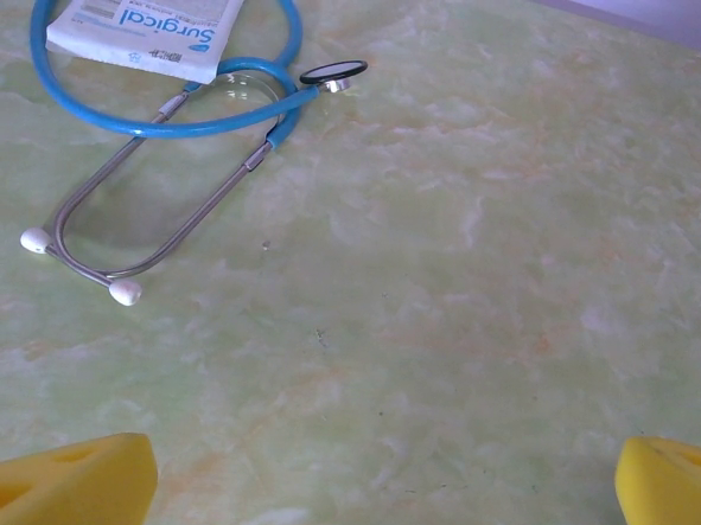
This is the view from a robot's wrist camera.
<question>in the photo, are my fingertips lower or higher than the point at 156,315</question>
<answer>Lower</answer>
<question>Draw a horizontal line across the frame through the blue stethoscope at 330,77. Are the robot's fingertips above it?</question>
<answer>No</answer>
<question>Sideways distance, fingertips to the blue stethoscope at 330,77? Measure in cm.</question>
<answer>Left: 3.8 cm</answer>
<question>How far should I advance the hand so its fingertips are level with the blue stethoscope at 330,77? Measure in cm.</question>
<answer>Roughly 25.7 cm</answer>
